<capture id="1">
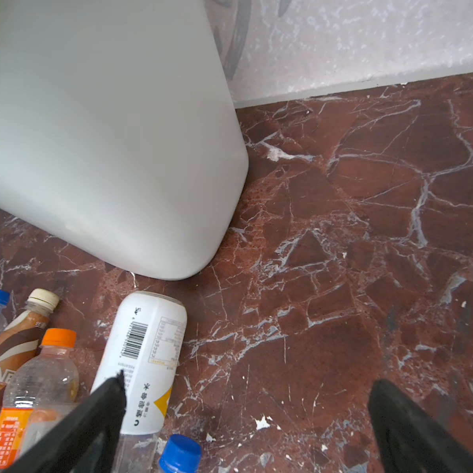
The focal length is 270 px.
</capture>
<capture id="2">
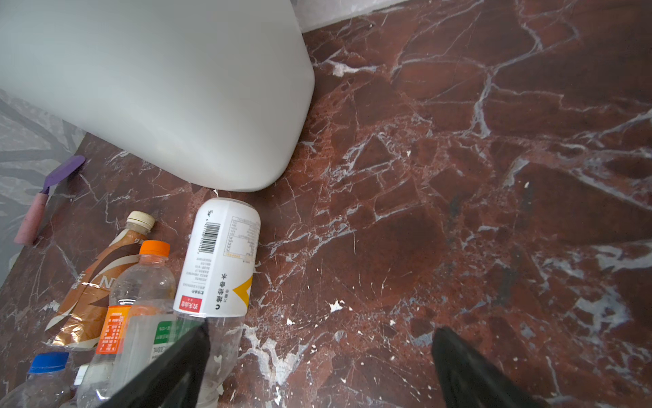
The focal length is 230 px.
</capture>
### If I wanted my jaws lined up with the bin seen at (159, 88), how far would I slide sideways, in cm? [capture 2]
left 10.5

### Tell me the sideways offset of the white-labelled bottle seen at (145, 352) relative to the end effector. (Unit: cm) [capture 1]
left 8.0

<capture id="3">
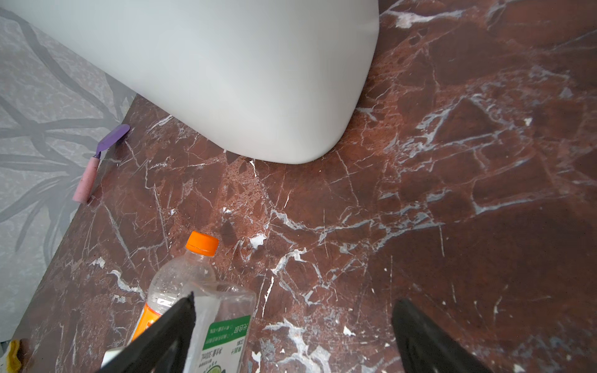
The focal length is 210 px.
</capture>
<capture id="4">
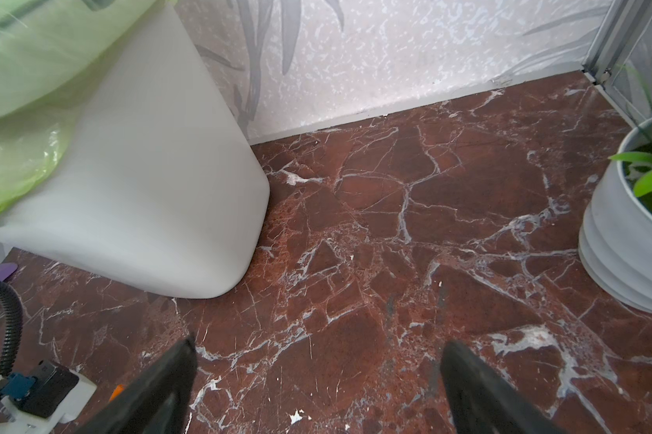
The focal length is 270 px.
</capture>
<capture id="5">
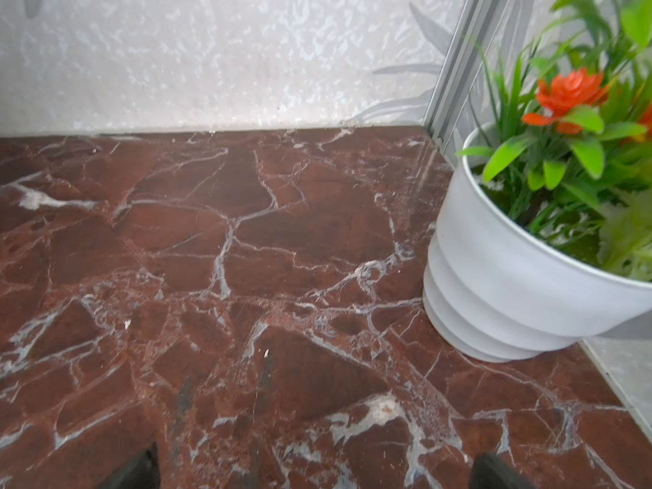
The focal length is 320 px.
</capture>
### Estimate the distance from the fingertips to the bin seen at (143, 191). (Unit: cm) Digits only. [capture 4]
18.8

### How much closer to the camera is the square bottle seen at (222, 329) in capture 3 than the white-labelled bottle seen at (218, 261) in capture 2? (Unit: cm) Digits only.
3.9

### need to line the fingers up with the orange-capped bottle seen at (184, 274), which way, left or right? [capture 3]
left

